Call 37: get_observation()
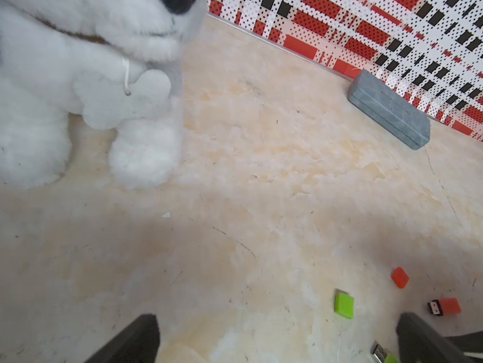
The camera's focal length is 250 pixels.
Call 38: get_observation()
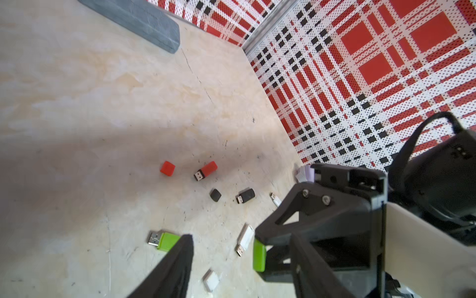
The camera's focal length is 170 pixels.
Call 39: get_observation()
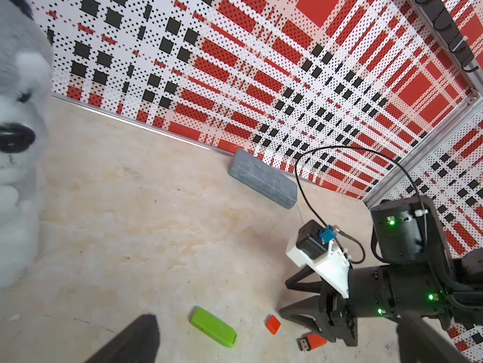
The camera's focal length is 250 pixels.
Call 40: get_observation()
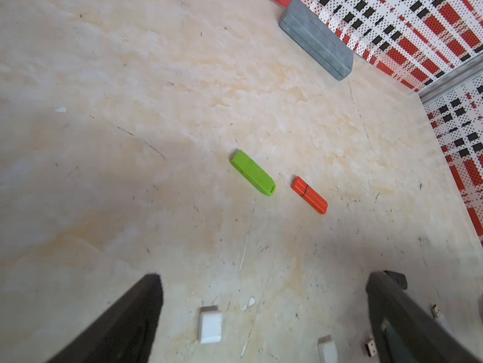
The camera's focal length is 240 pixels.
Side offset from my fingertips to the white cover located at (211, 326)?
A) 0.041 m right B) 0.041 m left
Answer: B) 0.041 m left
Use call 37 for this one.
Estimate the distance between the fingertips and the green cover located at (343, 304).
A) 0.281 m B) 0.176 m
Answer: B) 0.176 m
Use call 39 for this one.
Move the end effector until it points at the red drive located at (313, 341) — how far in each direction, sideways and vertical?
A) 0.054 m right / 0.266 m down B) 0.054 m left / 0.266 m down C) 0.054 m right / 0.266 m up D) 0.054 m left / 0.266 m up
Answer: A) 0.054 m right / 0.266 m down
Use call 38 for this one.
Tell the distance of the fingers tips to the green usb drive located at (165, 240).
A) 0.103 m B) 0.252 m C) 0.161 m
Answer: C) 0.161 m
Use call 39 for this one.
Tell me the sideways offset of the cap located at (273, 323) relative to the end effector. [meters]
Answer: 0.003 m left
